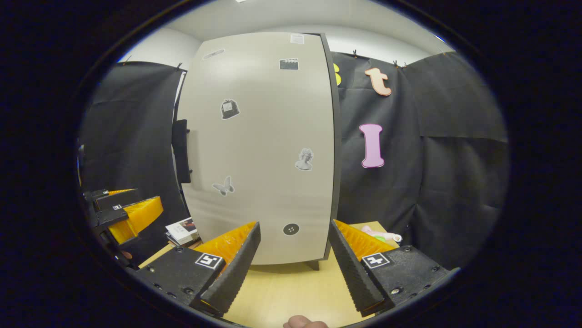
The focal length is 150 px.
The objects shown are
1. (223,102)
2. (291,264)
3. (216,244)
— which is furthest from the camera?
(291,264)

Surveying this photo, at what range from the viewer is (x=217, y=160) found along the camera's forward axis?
213 millimetres

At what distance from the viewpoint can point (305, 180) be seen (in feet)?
0.776

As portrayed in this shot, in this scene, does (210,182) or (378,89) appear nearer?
(210,182)

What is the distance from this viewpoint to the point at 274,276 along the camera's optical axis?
1.123ft

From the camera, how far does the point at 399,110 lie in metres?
0.702

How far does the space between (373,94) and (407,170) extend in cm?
60.3

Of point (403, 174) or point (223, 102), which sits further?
point (403, 174)

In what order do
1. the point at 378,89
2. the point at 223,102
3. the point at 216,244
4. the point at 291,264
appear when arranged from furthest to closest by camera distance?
the point at 378,89
the point at 291,264
the point at 223,102
the point at 216,244

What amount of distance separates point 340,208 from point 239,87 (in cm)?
88.1

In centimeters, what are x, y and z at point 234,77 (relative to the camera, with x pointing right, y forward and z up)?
(-9.9, 19.1, 17.7)

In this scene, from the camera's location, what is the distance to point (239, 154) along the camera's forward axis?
0.216 m

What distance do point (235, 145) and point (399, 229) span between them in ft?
4.106

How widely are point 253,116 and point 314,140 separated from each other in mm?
107

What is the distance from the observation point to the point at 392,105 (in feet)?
2.305

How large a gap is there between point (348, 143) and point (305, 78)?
658 mm

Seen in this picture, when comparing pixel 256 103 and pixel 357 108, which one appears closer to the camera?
pixel 256 103

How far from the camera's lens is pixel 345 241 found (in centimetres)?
10.1

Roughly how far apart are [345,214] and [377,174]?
348 mm

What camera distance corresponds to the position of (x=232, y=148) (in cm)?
21.3

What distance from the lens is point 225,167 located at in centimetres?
21.6

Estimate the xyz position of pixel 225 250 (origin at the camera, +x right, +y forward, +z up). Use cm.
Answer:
(-5.1, 8.6, -7.2)

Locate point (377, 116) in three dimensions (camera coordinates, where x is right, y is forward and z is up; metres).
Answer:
(0.525, 0.739, 0.355)
